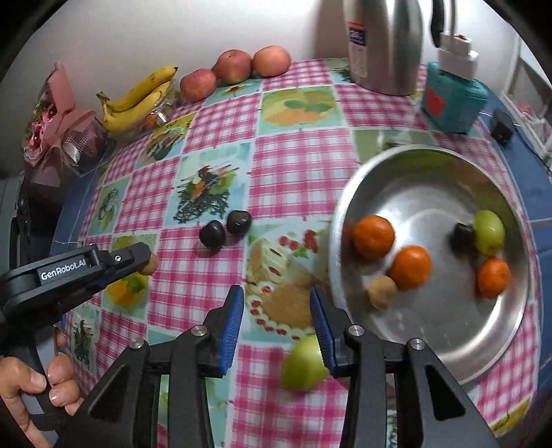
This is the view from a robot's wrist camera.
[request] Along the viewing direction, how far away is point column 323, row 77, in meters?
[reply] I'd say 0.284 m.
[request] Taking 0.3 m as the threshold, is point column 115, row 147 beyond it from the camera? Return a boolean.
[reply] true
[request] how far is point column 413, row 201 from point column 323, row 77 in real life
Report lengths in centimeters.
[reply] They're about 27.0 cm apart.
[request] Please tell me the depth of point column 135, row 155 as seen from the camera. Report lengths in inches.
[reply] Somewhere near 13.0 in.
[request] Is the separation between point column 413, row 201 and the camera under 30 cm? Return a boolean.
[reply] true
